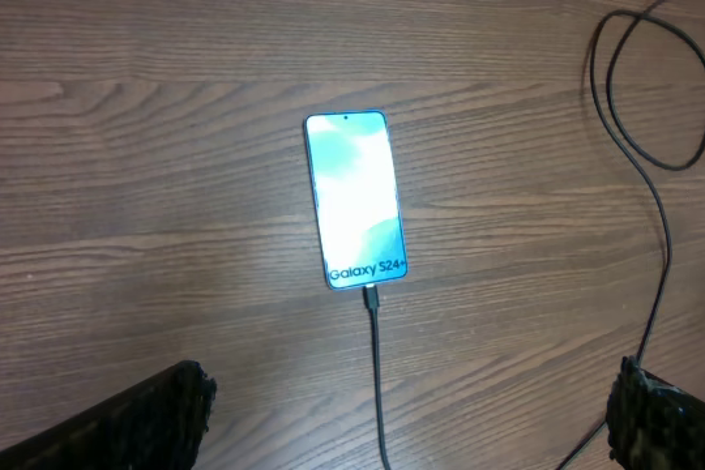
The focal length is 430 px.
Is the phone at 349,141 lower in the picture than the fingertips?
No

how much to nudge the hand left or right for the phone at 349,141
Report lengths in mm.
Left by 59 mm

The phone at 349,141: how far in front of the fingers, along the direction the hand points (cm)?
31.2 cm

